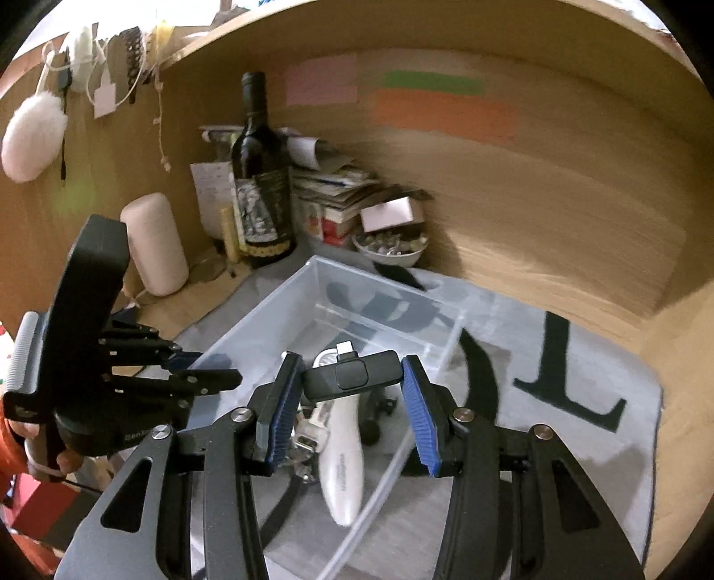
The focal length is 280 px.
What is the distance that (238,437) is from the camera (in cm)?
6.9

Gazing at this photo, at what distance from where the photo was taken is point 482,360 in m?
0.269

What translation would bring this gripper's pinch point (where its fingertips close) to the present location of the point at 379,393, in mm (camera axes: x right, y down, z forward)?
(25, 47, 99)

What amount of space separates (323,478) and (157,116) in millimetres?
503

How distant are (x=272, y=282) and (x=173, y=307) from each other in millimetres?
163

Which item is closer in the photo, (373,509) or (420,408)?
(420,408)

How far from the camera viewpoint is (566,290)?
0.324m

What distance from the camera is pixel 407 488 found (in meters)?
0.174

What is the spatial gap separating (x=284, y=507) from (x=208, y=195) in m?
0.453

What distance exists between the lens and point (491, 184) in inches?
12.63

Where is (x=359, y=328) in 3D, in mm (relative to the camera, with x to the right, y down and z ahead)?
(11, 35, 303)

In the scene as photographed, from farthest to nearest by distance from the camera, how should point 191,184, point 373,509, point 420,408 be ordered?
1. point 191,184
2. point 373,509
3. point 420,408

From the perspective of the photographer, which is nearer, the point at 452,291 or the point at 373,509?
the point at 373,509

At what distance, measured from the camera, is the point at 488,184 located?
1.062 ft

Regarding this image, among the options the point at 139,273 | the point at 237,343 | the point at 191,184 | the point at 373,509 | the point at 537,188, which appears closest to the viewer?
the point at 373,509

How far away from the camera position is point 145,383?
12.3 centimetres

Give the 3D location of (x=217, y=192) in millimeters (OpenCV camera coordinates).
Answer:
(-217, -173, 395)

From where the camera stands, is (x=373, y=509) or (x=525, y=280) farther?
(x=525, y=280)

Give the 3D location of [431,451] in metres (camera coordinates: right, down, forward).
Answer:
(0.023, 0.045, 0.068)

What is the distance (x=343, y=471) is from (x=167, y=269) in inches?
14.31

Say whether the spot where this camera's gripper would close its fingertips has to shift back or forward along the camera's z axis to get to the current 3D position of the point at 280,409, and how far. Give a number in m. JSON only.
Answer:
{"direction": "back", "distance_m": 0.044}

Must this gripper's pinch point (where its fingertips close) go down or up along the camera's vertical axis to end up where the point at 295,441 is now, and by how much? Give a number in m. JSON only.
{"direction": "down", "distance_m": 0.070}

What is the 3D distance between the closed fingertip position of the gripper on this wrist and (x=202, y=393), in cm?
11.1

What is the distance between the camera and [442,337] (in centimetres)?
25.2

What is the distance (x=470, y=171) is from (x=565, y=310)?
262 millimetres

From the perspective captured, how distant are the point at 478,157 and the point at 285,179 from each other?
25.7cm

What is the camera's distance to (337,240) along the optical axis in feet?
1.272
